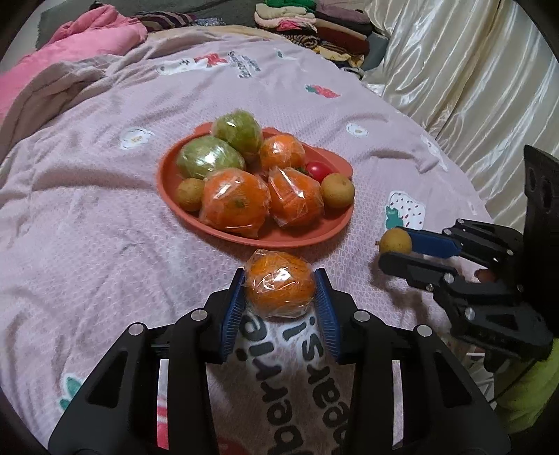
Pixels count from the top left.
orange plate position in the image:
[168, 179]
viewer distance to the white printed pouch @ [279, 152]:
no white printed pouch visible
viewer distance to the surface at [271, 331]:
0.117m
